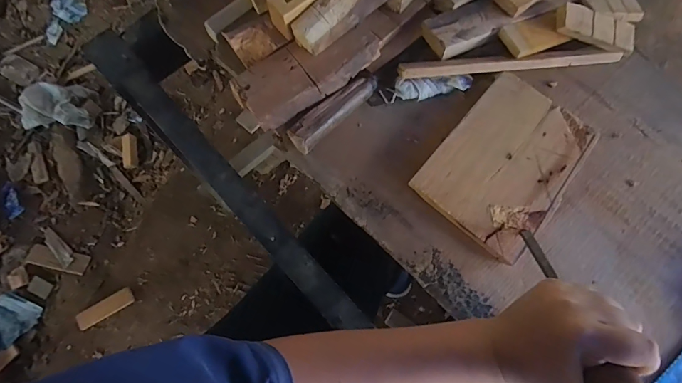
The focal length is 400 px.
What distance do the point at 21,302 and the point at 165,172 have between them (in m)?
0.517

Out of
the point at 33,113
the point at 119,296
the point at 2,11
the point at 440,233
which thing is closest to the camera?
the point at 440,233

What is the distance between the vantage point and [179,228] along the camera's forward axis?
3.704 ft

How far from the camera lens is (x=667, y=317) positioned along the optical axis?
413mm

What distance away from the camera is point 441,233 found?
17.00 inches

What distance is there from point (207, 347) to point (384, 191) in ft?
0.804

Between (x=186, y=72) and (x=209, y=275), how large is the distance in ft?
2.197

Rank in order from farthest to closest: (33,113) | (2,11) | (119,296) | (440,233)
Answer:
(2,11)
(33,113)
(119,296)
(440,233)

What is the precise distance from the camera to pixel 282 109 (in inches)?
16.92

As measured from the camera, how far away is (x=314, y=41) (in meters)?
0.429

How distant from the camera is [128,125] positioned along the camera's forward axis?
125.6 cm

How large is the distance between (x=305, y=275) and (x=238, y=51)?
0.270 metres

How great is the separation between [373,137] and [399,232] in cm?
11.8

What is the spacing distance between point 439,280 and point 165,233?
3.054ft

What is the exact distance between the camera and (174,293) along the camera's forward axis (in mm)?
1074

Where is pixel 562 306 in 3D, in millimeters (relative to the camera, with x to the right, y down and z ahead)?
(154, 80, 277)

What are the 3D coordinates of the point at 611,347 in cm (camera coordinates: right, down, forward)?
(17.1, 9.9, 25.2)

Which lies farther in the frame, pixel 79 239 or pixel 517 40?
pixel 79 239

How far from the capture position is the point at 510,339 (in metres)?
0.303

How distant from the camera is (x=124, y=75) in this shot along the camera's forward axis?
49.9 centimetres

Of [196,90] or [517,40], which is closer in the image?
[517,40]

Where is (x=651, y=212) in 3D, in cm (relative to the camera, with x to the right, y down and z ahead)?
(34.9, 2.4, 44.7)

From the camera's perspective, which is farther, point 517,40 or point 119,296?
point 119,296
